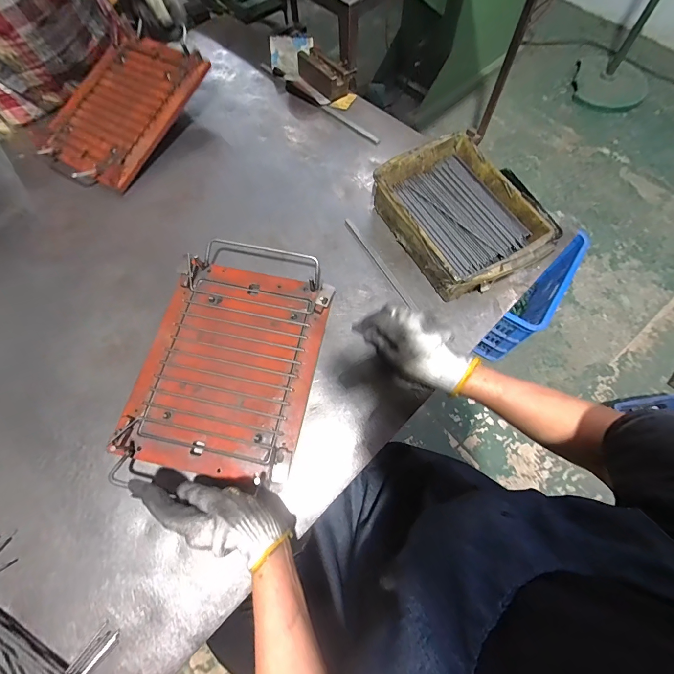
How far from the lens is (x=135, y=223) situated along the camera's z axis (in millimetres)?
606

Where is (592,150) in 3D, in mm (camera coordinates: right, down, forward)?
(1183, -864, 1584)

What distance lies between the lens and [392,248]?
57.6cm

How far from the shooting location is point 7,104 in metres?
0.69

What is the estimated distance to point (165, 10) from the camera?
628mm

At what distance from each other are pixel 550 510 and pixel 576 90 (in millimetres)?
2222

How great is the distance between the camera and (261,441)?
0.46 m

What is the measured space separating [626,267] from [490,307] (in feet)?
4.06

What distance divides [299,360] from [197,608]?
1.058 ft

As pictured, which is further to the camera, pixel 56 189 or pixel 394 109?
pixel 394 109

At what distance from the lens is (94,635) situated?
39.4 cm

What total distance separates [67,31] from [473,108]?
5.703 ft

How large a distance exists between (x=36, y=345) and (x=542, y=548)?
0.68 meters

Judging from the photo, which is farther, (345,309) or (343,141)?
(343,141)

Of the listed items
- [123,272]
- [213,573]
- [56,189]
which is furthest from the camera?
[56,189]

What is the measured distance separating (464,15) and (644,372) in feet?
5.28

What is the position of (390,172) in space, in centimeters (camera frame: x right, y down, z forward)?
(8.6, -26.7, 55.5)

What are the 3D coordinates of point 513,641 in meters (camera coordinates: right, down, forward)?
(0.108, 0.186, 0.209)

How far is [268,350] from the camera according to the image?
50.3cm

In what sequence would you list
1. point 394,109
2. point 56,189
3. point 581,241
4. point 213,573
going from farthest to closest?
point 394,109 → point 581,241 → point 56,189 → point 213,573

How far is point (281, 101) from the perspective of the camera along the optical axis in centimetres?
72.8

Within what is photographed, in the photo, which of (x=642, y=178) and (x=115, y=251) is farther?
(x=642, y=178)

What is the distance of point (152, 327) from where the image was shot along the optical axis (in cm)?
54.3
